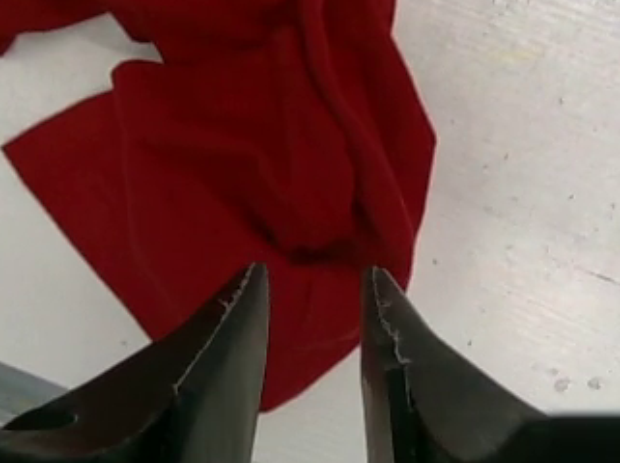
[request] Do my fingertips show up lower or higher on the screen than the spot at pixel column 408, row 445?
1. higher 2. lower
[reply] 1.
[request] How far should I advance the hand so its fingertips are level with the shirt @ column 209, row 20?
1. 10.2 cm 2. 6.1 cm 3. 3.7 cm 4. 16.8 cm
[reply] 4.
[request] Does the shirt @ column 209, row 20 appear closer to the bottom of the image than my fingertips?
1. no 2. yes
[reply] 1.
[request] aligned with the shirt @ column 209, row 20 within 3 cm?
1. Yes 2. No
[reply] 2.
